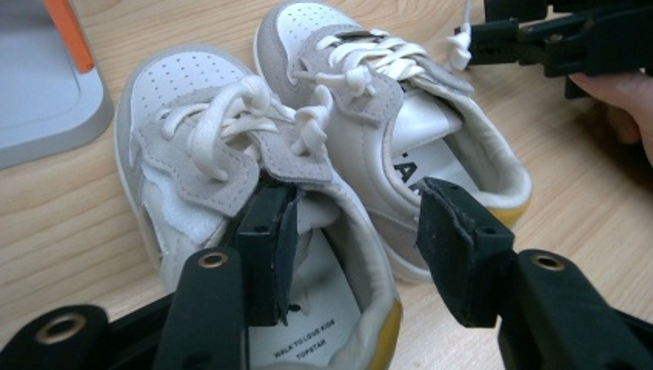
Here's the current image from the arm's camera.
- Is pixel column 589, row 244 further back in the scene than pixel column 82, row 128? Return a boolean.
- True
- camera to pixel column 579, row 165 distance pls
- 21.2 cm
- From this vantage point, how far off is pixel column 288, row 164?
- 8.3 cm
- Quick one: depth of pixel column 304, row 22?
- 16.2 cm
